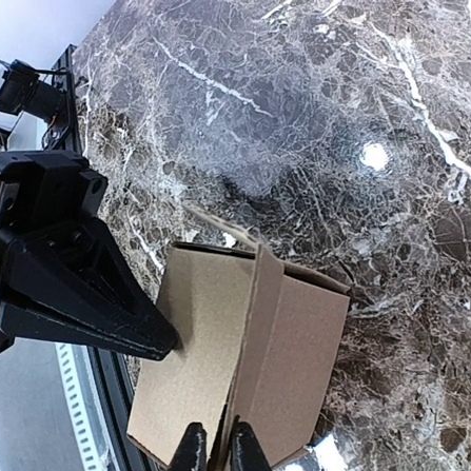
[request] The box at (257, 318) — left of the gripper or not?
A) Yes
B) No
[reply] B
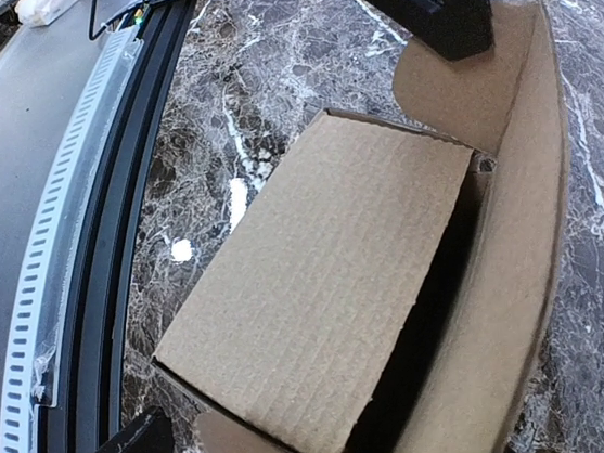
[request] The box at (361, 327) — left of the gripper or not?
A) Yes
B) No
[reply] B
